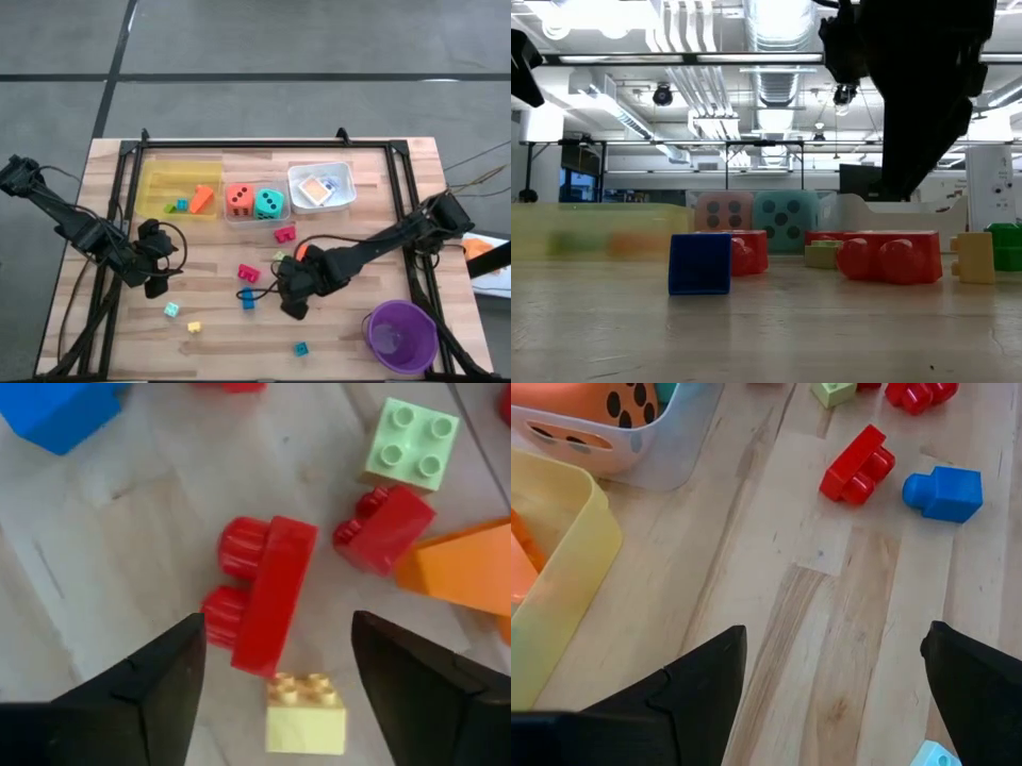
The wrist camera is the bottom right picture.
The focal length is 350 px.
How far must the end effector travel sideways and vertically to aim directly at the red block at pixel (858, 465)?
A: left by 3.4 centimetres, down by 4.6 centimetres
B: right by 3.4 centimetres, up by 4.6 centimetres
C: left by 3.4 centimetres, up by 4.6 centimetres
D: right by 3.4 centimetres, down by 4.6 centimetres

B

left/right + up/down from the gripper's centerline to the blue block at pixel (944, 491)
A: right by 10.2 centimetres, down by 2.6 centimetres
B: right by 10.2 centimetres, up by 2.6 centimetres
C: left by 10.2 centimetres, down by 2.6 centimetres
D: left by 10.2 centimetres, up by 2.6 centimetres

B

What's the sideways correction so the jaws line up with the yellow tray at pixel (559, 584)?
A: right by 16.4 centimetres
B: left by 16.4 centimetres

B

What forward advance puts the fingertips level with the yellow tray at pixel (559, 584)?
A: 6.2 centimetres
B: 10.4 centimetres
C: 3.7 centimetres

B

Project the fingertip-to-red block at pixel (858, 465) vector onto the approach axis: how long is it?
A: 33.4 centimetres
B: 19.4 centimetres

B

